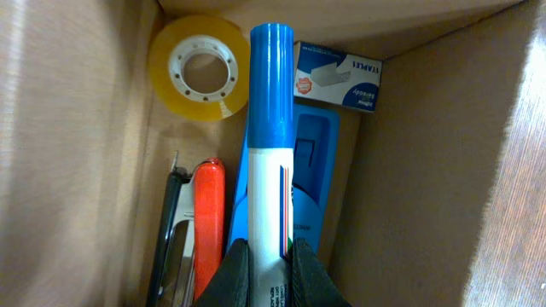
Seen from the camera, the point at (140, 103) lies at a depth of 144 millimetres.
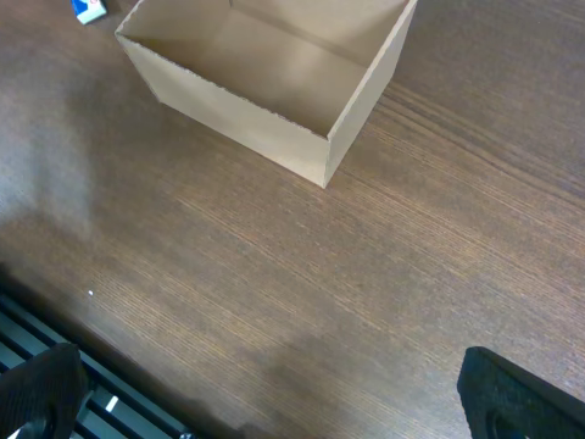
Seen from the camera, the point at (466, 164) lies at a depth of 367 millimetres.
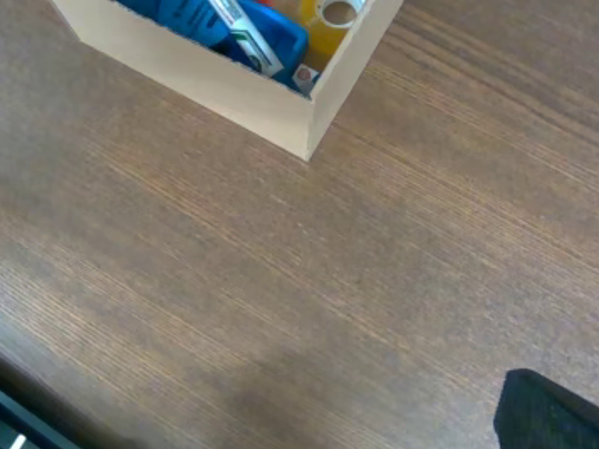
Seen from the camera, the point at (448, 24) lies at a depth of 383 millimetres.
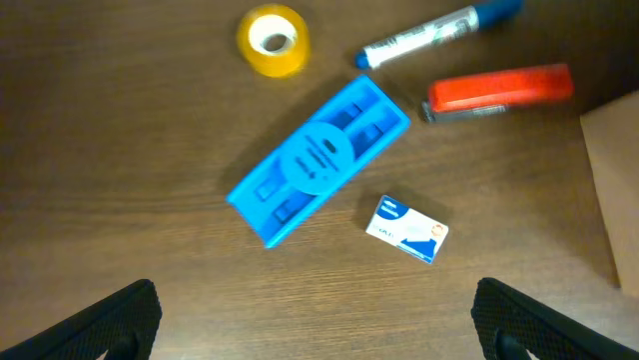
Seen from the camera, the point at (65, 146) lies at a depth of 282 millimetres.
